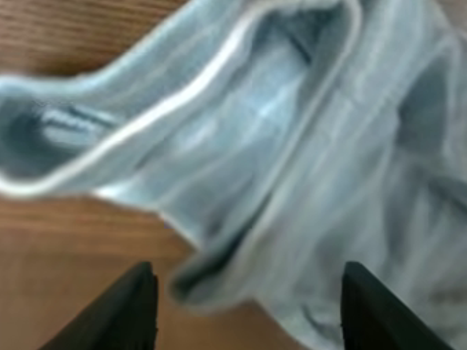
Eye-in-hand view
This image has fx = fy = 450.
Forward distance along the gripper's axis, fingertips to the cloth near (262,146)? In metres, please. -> Looks like 0.036 metres.
